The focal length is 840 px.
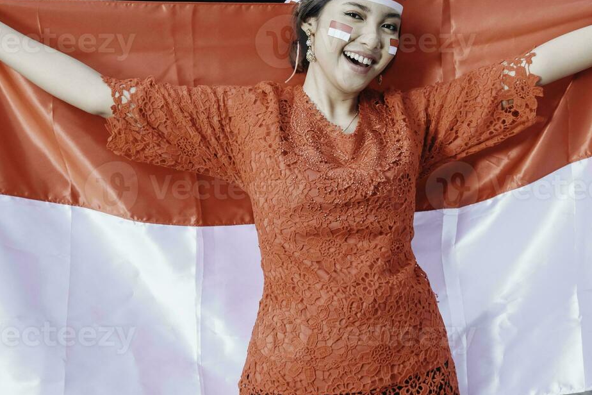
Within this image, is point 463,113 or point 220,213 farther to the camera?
point 220,213

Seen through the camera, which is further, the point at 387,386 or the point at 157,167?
the point at 157,167

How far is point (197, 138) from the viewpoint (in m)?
2.51

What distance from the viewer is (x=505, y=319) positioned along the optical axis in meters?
3.10

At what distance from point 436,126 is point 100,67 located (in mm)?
1203

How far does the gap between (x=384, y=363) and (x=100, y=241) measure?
49.8 inches

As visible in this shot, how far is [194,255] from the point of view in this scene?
3116mm

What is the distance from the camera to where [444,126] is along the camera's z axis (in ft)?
8.48

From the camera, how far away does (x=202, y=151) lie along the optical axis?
2.53 metres

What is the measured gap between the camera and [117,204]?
10.1 feet

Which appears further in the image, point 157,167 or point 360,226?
point 157,167

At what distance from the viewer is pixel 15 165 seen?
3.03 meters

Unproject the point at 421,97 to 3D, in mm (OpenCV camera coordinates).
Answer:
(390, -312, 2617)

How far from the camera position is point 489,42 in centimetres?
313

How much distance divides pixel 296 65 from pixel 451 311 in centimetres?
109

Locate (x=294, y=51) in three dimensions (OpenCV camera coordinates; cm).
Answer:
(0, -48, 276)

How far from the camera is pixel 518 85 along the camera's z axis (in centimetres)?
259

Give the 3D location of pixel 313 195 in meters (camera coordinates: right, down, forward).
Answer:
(0.05, -0.01, 2.26)

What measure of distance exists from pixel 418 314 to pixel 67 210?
138 cm

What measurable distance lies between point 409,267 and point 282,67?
3.49 feet

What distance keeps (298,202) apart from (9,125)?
1286 mm
